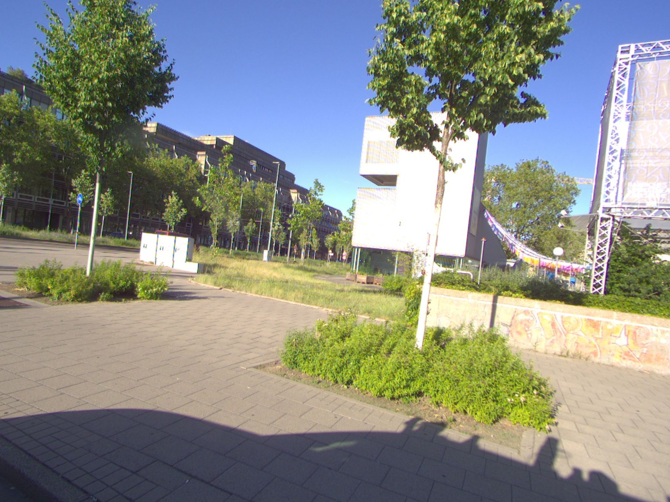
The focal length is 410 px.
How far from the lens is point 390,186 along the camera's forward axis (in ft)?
131

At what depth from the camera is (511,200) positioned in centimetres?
7107

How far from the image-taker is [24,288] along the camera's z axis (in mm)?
8082

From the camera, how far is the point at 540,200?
78443 millimetres

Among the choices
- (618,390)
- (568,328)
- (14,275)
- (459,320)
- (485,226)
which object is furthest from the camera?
(485,226)

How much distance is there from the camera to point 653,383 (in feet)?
21.5

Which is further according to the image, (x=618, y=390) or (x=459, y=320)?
(x=459, y=320)

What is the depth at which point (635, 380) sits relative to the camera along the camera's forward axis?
6.55m

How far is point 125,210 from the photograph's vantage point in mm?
65453

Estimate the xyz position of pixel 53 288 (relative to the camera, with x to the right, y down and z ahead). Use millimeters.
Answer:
(-5214, 669, 7384)

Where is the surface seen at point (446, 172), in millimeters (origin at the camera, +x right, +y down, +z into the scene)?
(1418, -957, 5397)

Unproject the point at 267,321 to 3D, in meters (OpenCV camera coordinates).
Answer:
(-1.27, 1.27, 7.64)

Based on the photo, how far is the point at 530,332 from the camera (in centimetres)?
816

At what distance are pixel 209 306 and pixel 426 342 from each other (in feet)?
15.8

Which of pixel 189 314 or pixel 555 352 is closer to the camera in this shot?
pixel 189 314

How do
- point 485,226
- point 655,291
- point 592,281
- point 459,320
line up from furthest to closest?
point 485,226, point 592,281, point 655,291, point 459,320

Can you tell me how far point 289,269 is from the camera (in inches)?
1248

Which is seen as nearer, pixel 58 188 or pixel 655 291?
pixel 655 291

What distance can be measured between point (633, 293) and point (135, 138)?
1489 cm

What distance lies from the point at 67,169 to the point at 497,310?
6802cm

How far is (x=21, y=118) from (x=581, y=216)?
60.9m

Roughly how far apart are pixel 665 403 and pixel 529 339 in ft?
8.95

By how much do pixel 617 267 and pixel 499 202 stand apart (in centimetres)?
6562
